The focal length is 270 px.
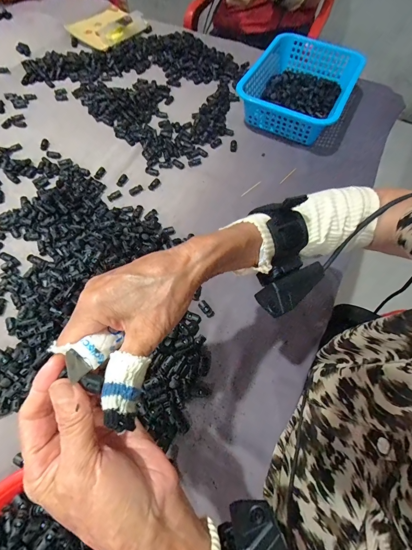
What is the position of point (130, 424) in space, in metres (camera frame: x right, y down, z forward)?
(-0.044, 0.088, 0.161)

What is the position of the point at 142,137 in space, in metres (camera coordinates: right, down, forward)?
(-0.140, -0.304, 0.606)

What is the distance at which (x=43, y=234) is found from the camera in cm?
49.0

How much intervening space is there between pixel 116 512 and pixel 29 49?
103.6cm

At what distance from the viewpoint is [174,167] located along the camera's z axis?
22.87 inches

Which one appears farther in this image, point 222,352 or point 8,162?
point 8,162

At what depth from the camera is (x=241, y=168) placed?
599 millimetres

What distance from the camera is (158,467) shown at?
18.0 cm

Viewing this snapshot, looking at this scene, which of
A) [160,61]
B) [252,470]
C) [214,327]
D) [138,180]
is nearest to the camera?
[252,470]

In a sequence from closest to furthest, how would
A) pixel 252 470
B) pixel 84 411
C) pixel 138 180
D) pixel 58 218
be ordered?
1. pixel 84 411
2. pixel 252 470
3. pixel 58 218
4. pixel 138 180

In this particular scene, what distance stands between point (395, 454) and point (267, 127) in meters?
0.623

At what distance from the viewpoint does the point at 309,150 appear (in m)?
0.625

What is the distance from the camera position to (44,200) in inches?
19.60

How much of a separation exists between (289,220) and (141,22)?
37.52 inches

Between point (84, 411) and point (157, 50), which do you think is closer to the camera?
point (84, 411)

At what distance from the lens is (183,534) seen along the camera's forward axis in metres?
0.175

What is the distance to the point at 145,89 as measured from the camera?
0.692 m

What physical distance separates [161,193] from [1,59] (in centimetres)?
61.6

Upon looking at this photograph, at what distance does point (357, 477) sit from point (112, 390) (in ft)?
0.875

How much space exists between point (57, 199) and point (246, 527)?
0.536 metres

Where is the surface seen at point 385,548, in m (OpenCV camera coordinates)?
(0.136, 0.207, 0.208)

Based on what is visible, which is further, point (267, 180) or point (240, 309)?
point (267, 180)

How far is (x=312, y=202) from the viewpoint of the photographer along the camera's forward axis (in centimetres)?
25.6
